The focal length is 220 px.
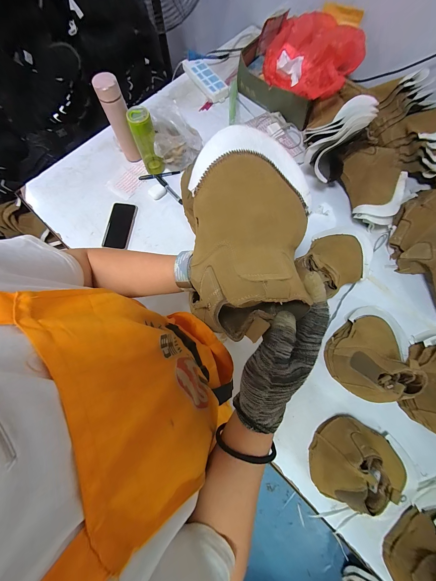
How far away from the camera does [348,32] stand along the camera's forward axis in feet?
2.25

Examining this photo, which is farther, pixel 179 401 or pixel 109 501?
pixel 179 401

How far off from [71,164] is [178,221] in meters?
0.46

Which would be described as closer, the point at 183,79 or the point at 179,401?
the point at 179,401

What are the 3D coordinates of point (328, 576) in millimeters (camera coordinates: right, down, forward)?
(560, 1449, 1130)

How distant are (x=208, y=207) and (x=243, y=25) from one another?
4.964 feet

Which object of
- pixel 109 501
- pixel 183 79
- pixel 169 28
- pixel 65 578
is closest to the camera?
pixel 65 578

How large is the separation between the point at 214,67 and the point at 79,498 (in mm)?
1430

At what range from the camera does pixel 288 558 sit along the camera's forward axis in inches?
45.63

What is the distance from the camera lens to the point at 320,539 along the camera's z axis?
46.25 inches

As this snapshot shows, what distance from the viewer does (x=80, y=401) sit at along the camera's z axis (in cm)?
17.9

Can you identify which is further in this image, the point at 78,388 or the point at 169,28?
the point at 169,28

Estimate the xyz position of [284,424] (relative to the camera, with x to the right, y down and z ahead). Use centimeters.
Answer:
(17.1, 34.5, 57.4)

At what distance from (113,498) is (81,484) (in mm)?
25

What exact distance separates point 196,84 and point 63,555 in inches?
50.09

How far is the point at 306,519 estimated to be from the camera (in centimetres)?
119.5

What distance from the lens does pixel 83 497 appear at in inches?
5.77

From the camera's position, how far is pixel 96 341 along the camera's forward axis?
219 mm

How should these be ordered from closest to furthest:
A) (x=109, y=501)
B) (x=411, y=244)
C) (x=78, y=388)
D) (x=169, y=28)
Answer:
(x=109, y=501) → (x=78, y=388) → (x=411, y=244) → (x=169, y=28)

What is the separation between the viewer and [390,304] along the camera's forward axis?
2.198 ft

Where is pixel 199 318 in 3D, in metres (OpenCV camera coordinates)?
(-0.041, 0.063, 0.492)

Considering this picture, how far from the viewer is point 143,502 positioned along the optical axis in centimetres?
16.7

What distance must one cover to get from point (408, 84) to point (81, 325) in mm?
1112
